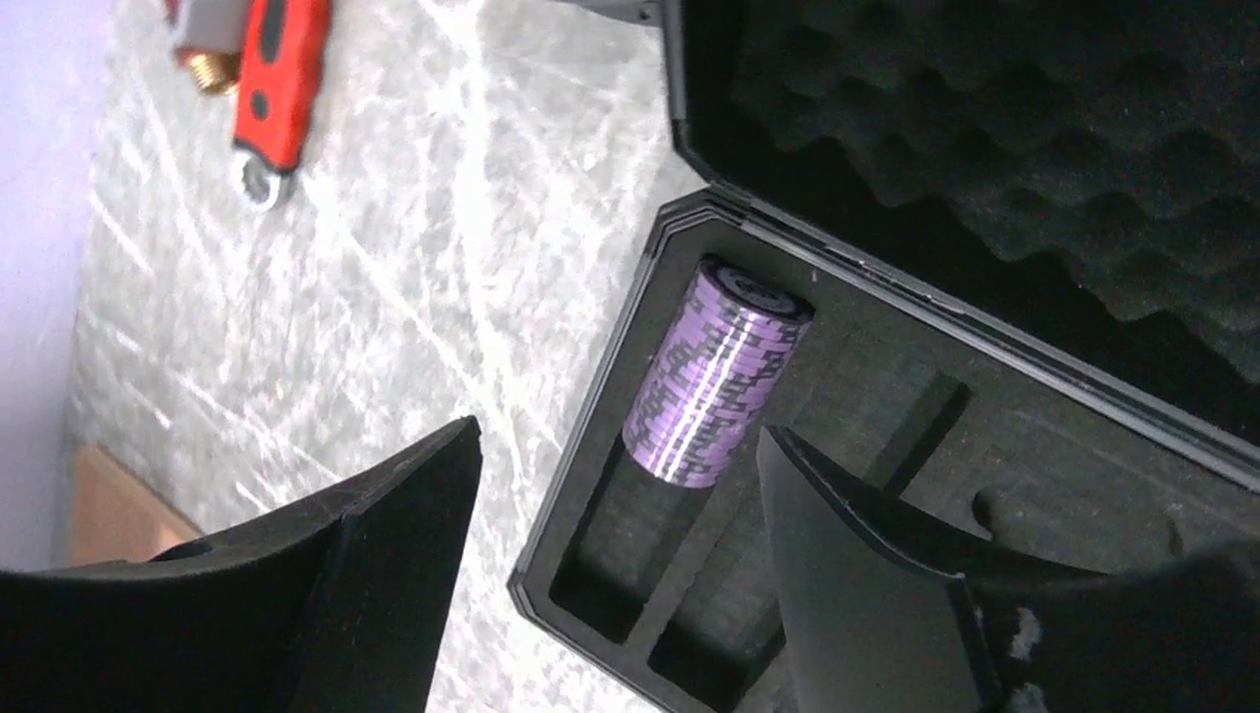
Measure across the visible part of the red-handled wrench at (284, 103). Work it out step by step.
Actual span ≈ 3.5 cm
Opposite edges: (238, 96), (310, 107)
Apparent span = √((310 − 238)² + (107 − 96)²) = 73 px
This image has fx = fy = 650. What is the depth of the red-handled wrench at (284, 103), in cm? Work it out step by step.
Distance = focal length × actual span ÷ apparent span = 650 × 3.5 ÷ 73 = 31.2 cm
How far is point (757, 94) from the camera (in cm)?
17.2
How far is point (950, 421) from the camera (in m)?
0.199
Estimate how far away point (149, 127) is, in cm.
35.3
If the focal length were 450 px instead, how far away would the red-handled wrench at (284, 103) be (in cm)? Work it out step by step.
Distance = focal length × actual span ÷ apparent span = 450 × 3.5 ÷ 73 = 21.6 cm
